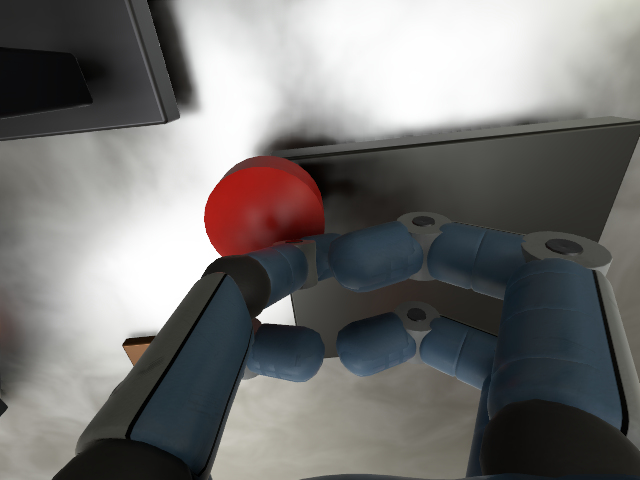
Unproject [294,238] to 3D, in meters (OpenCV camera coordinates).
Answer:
(-0.010, -0.001, 0.124)

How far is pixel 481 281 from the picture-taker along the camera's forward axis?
0.262 feet

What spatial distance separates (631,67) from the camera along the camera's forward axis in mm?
160

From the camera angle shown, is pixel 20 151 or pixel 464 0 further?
pixel 20 151

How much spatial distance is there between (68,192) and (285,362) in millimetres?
172

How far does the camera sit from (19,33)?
4.70 inches

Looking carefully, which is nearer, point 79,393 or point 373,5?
point 373,5

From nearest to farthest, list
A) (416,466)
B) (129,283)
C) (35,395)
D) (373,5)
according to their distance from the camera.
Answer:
(373,5)
(129,283)
(35,395)
(416,466)

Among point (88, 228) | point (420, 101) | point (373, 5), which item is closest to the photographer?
point (373, 5)

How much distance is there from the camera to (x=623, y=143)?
0.148 meters

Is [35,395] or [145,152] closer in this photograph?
[145,152]

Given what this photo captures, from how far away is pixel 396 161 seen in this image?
0.488 ft

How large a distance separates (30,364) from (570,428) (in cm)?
34.4

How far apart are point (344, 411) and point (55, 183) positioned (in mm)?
286

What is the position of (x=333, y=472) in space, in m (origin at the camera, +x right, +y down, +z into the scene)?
(0.015, 0.259, 0.344)

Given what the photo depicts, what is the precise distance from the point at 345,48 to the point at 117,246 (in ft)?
0.591

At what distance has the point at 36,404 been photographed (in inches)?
10.64

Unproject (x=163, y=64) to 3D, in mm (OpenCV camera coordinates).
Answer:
(-70, -79, 138)

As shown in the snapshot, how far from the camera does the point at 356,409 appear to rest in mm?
290

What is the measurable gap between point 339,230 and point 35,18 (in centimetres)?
15.1

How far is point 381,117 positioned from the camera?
0.167 meters

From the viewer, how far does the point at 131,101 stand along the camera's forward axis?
0.132 m

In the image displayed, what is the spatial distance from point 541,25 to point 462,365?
165 mm
